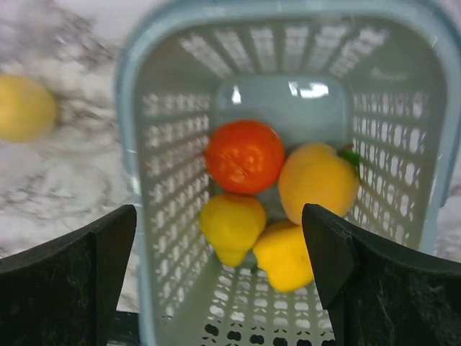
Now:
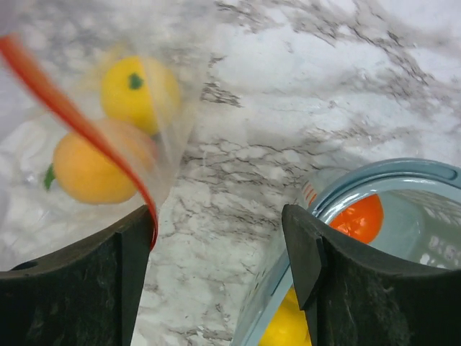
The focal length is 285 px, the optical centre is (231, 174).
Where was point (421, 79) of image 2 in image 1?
out of view
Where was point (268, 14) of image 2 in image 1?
out of view
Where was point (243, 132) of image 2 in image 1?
hidden
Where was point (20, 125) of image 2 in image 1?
out of view
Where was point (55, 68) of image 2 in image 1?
out of view
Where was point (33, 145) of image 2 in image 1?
out of view
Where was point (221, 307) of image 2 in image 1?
hidden
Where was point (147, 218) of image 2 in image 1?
on the gripper
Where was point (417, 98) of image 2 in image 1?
out of view
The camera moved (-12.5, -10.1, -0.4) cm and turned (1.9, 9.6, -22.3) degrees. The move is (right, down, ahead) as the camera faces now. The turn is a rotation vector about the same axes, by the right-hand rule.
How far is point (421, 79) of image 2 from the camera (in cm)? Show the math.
Same point in image 1: out of view, so can't triangulate
Depth ≈ 30.5 cm
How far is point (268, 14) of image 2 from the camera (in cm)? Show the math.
Same point in image 1: out of view, so can't triangulate
Depth ≈ 30.8 cm
